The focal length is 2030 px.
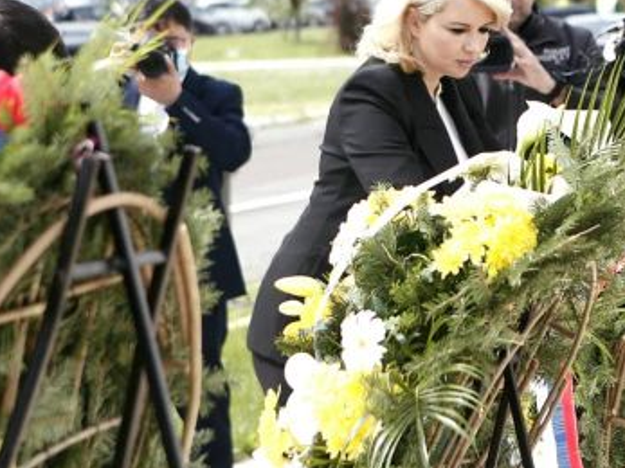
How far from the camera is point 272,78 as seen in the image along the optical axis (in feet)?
148

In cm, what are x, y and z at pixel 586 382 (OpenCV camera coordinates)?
(55, 30, 412)

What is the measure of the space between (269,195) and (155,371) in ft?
61.6

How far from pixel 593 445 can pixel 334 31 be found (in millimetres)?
60784

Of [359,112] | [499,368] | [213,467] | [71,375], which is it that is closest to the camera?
[71,375]

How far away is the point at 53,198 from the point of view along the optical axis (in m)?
2.49

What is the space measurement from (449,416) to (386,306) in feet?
0.91

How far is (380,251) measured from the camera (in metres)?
3.79

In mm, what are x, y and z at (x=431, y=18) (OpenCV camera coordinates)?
(283, -513, 4824)

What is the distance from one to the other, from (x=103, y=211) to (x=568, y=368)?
1.42 metres

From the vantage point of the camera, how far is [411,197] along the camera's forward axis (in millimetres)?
3773

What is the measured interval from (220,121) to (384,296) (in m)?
3.14

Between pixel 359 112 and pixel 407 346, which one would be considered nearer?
pixel 407 346

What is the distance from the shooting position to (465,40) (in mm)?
4837

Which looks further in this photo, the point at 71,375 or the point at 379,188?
the point at 379,188

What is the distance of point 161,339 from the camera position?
2.85 metres

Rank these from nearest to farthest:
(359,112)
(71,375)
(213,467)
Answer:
(71,375) → (359,112) → (213,467)

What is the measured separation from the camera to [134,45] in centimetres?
277

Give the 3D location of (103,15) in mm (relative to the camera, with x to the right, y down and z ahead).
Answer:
(-287, -300, 2778)

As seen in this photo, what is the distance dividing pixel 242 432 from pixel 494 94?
3192 mm

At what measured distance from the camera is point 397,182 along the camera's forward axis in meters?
4.65

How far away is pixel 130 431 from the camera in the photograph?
2682 millimetres

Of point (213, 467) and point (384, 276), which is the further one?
point (213, 467)
